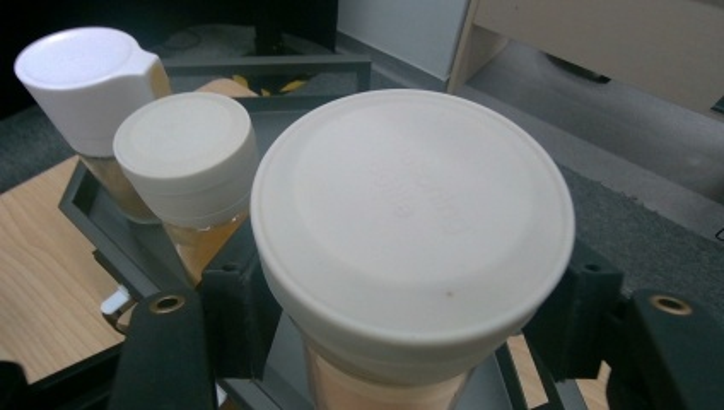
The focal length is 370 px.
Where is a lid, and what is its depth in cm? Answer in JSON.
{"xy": [185, 144], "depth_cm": 14.4}
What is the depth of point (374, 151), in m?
0.074
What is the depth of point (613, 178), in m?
1.289
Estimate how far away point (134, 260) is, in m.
0.252
